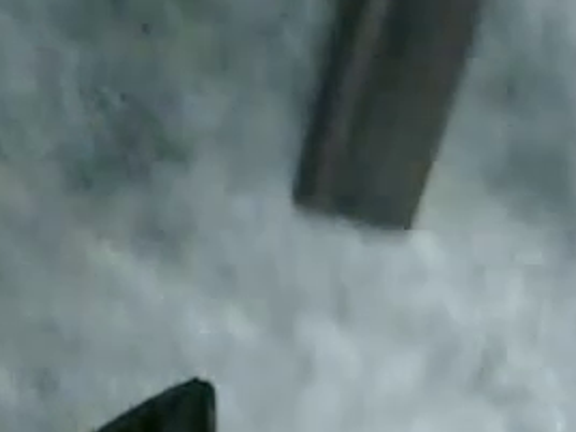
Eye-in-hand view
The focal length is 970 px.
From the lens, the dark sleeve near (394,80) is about 128 mm away.
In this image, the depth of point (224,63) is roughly 139 mm.
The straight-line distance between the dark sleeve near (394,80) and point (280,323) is 42 mm.
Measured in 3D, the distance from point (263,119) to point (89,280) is 36 mm.
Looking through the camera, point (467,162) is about 141 mm away.
